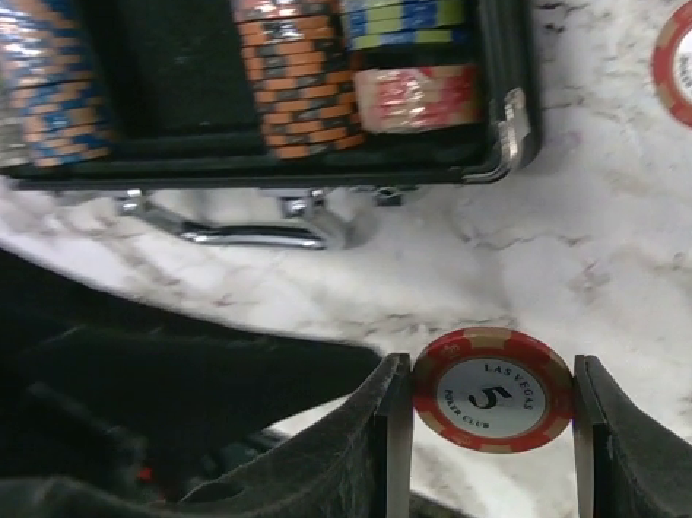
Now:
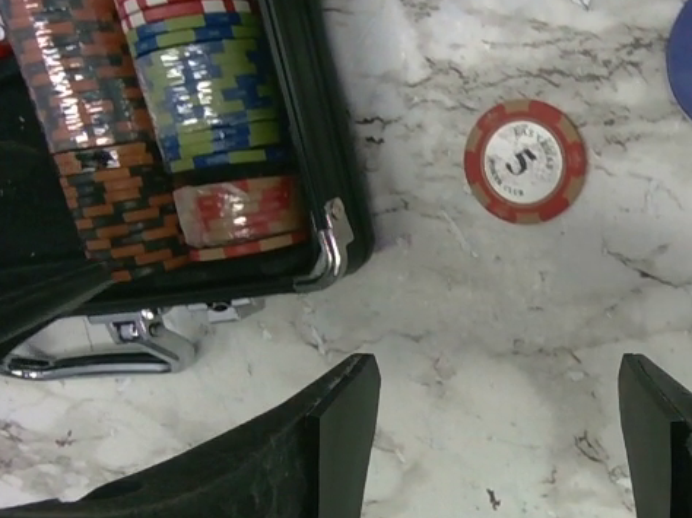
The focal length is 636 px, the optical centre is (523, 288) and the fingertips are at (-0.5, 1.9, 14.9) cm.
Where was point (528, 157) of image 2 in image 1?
out of view
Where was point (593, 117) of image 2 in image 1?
out of view
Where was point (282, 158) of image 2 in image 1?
[467, 41]
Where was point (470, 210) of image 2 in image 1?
[650, 112]
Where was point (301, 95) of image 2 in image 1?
out of view
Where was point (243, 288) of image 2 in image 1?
[411, 174]
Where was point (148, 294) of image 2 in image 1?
[318, 171]
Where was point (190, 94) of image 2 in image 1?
out of view
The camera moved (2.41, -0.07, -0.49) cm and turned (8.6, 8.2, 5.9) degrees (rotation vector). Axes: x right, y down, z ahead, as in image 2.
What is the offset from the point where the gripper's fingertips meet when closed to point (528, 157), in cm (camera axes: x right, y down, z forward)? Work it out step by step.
In image 1: out of view, so can't triangulate
Estimated depth ~ 20.2 cm
Right of the camera = (x - centre x) * depth / focal length = (528 - 523) * 20.2 / 636 = 0.2 cm
Down from the camera = (y - centre y) * depth / focal length = (157 - 288) * 20.2 / 636 = -4.2 cm
From the fingertips = (right, down, depth) - fingertips = (0.2, -4.2, 20.2) - (-0.5, 1.9, 14.9) = (0.7, -6.1, 5.3) cm
Would the fingertips close on that exact spot? no
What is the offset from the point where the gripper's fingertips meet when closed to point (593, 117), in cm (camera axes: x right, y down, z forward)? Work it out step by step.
In image 1: out of view, so can't triangulate
Estimated depth ~ 19.6 cm
Right of the camera = (x - centre x) * depth / focal length = (593 - 523) * 19.6 / 636 = 2.2 cm
Down from the camera = (y - centre y) * depth / focal length = (117 - 288) * 19.6 / 636 = -5.3 cm
From the fingertips = (right, down, depth) - fingertips = (2.2, -5.3, 19.6) - (-0.5, 1.9, 14.9) = (2.7, -7.2, 4.7) cm
Would the fingertips close on that exact spot? no
